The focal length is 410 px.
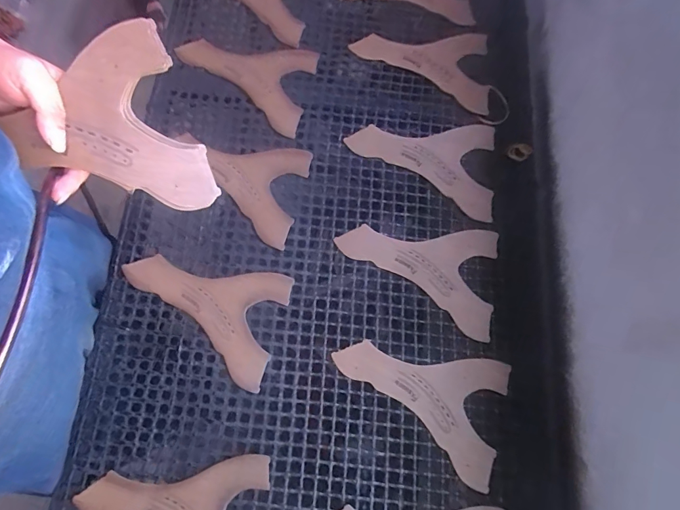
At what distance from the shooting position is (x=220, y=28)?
71.3 cm

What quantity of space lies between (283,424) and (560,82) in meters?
0.669

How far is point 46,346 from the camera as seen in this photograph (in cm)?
33.5

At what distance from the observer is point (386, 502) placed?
484 mm

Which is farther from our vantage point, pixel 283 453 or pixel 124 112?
pixel 283 453

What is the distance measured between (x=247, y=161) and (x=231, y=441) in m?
0.397

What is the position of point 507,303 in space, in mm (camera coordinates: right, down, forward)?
(230, 69, 592)

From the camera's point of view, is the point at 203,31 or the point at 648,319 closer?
the point at 648,319

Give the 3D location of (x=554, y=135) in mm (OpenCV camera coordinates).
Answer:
(328, -182, 683)

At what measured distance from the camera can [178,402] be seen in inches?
19.64

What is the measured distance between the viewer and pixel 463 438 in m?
0.522

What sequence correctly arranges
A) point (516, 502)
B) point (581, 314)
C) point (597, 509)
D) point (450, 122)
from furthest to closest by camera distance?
point (450, 122), point (581, 314), point (516, 502), point (597, 509)

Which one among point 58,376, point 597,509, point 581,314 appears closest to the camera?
point 58,376

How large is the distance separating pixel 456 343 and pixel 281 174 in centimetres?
34.9

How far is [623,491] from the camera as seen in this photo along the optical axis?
421 mm

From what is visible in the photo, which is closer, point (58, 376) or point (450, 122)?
point (58, 376)

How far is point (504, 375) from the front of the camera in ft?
1.820

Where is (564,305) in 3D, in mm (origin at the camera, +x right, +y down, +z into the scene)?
(299, 70, 578)

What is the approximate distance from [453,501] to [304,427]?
0.200m

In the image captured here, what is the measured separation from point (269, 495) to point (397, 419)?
0.599 feet

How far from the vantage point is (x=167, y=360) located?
51.5 centimetres

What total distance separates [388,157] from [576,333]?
0.354m

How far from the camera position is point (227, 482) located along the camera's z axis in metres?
0.466
